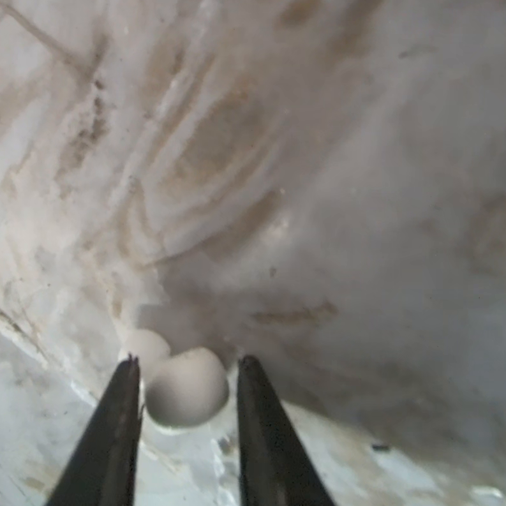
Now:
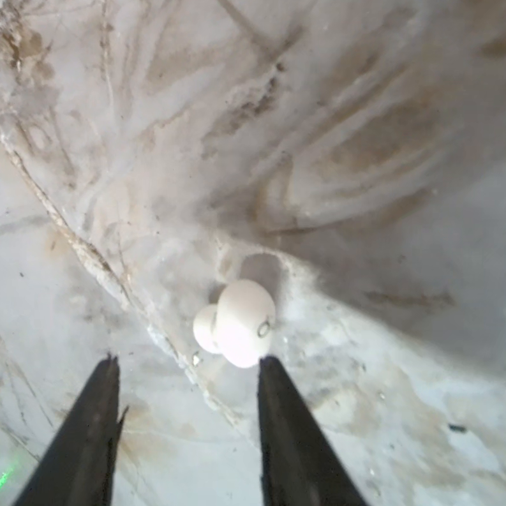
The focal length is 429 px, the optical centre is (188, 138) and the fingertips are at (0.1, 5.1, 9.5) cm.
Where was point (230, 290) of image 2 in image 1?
[128, 333]
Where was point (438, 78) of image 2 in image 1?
[248, 62]
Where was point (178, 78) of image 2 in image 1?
[14, 118]
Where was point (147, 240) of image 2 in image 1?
[42, 294]
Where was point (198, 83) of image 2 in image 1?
[33, 119]
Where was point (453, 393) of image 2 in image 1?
[366, 410]
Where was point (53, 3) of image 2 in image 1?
out of view
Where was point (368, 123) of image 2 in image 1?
[197, 128]
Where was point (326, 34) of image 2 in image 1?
[129, 37]
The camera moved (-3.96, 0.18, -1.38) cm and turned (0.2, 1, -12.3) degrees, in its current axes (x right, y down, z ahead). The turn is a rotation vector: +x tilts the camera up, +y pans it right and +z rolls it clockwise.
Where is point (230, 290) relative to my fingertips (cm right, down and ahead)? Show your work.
Match in image 1: (128, 333)
Lens distortion: small
Without the rotation = (128, 333) rotated by (-0.2, -1, 12.3) degrees = (80, 317)
Parallax in x = 80 - 230 = -150 px
Pixels from centre = 80 - 188 = -108 px
Depth = (focal length · move right - pixels from centre · move ahead) / parallax = (429 · (-3.96) - (-108) · (-1.38)) / (-150) = (-1698.84 - 149.04) / (-150) = -1847.88 / (-150) = 12.3 cm
Right of the camera ≈ 1.2 cm
Down from the camera ≈ 4.1 cm
Offset = (right, down, depth) - fingertips = (1.2, 4.1, 12.3) - (0.1, 5.1, 9.5) = (1.1, -1.0, 2.8) cm
If I closed now, would that point be between the fingertips? no
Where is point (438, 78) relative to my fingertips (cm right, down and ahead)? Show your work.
Match in image 1: (248, 62)
Lens distortion: small
Without the rotation = (248, 62) rotated by (-0.2, -1, 12.3) degrees = (255, 77)
Parallax in x = 255 - 438 = -183 px
Pixels from centre = 255 - 188 = 67 px
Depth = (focal length · move right - pixels from centre · move ahead) / parallax = (429 · (-3.96) - 67 · (-1.38)) / (-183) = (-1698.84 - (-92.46)) / (-183) = -1606.38 / (-183) = 8.8 cm
Right of the camera = (x - centre x) · depth / focal length = (438 - 188) · 8.8 / 429 = 5.1 cm
Down from the camera = (y - centre y) · depth / focal length = (78 - 138) · 8.8 / 429 = -1.2 cm
Offset = (right, down, depth) - fingertips = (5.1, -1.2, 8.8) - (0.1, 5.1, 9.5) = (5.0, -6.3, -0.7) cm
If I closed now, would that point be between the fingertips? no
